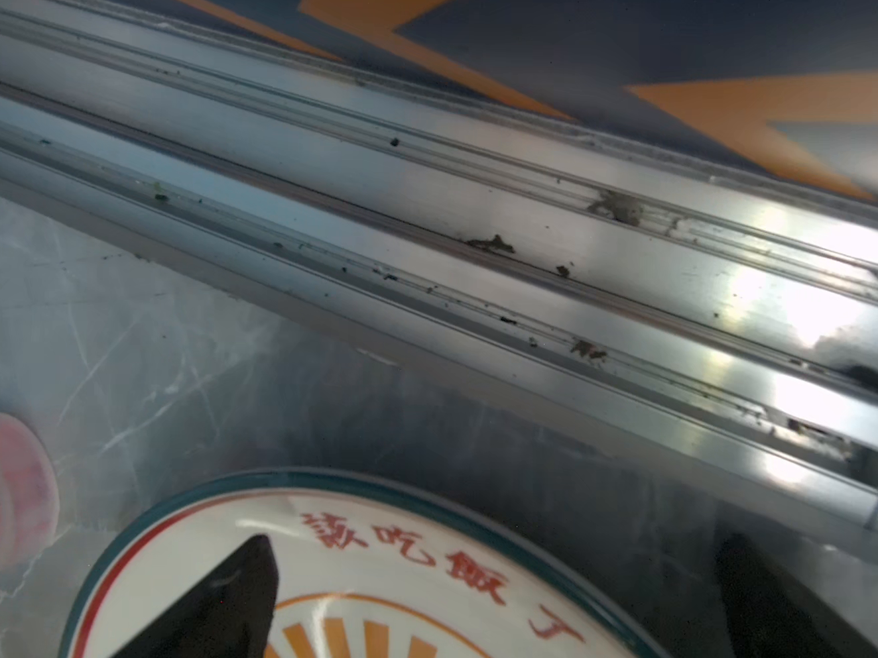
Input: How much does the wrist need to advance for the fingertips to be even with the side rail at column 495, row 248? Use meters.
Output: 0.057 meters.
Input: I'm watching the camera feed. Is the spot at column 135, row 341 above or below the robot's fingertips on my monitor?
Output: Above.
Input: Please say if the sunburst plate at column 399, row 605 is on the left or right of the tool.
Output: Left.
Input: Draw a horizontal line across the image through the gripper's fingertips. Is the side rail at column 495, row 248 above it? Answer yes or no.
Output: Yes.
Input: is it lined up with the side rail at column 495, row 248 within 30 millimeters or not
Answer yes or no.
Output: No.
